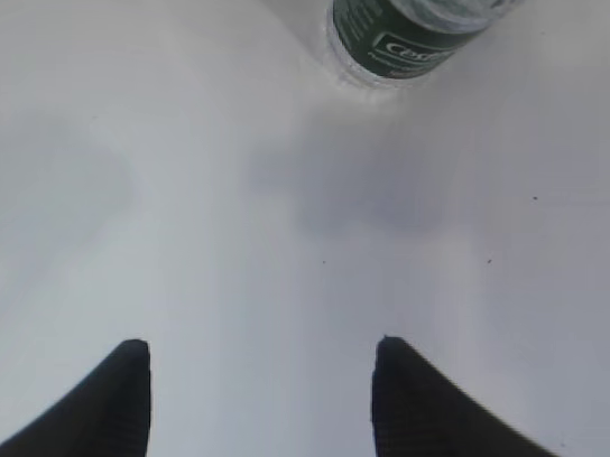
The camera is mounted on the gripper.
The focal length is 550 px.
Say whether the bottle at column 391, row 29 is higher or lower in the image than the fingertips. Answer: In the image, the bottle at column 391, row 29 appears higher than the fingertips.
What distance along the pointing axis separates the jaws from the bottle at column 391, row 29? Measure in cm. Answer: About 11.9cm, forward only.
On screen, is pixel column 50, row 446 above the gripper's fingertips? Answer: No.
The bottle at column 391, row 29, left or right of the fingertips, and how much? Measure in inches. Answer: That's 1.9in right.
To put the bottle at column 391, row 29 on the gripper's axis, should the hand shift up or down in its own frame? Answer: Move up.
